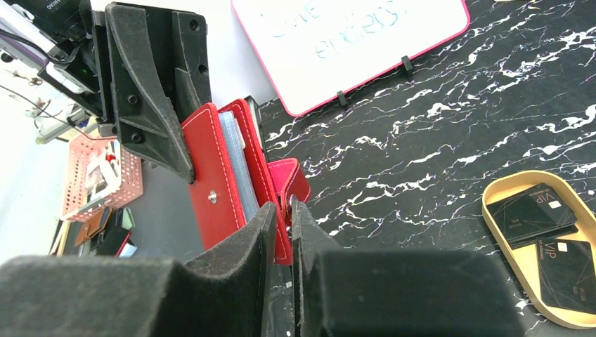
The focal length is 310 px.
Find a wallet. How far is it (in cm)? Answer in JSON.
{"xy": [278, 179], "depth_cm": 18.4}
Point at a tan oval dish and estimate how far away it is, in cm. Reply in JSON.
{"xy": [503, 187], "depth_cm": 43.0}
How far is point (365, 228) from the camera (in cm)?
51.5
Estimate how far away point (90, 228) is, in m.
0.80
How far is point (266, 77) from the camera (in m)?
0.80
